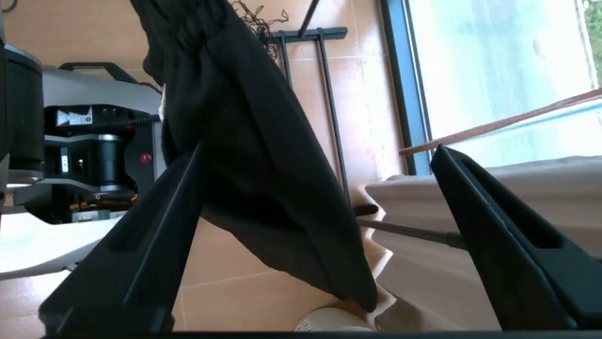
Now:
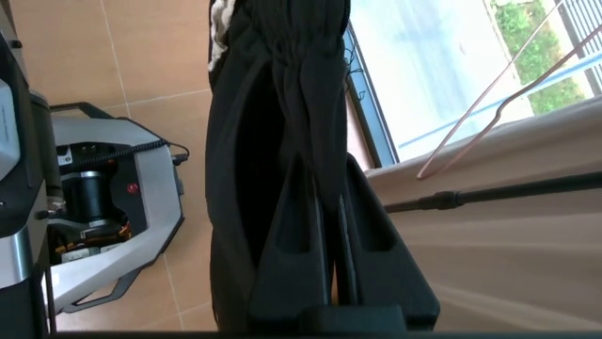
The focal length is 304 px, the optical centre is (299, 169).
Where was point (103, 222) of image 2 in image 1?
[115, 188]
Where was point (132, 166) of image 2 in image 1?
[148, 135]
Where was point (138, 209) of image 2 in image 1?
[149, 180]
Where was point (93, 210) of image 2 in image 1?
[107, 174]
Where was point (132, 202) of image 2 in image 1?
[143, 172]
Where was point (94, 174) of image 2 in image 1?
[112, 138]
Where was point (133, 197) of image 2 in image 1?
[145, 167]
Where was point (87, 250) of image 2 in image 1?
[96, 213]
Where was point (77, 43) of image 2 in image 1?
out of view
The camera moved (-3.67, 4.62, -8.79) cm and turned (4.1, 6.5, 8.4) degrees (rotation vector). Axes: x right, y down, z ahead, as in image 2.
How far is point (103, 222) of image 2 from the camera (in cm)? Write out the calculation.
Same point in image 1: (115, 188)
Lens distortion: small
Corrected for the turn = (115, 188) rotated by (-4.1, -6.5, -8.4) degrees = (69, 244)
Parallax in x = 69 - 103 = -34 px
Pixels from centre = 69 - 299 = -230 px
Depth = (focal length · move right - pixels from centre · move ahead) / parallax = (304 · (-3.67) - (-230) · (-8.79)) / (-34) = (-1115.68 - 2021.7) / (-34) = -3137.38 / (-34) = 92.3 cm
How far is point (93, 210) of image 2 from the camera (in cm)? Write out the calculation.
Same point in image 1: (107, 174)
Lens distortion: small
Corrected for the turn = (107, 174) rotated by (-4.1, -6.5, -8.4) degrees = (58, 230)
Parallax in x = 58 - 93 = -35 px
Pixels from centre = 58 - 299 = -241 px
Depth = (focal length · move right - pixels from centre · move ahead) / parallax = (304 · (-3.67) - (-241) · (-8.79)) / (-35) = (-1115.68 - 2118.39) / (-35) = -3234.07 / (-35) = 92.4 cm
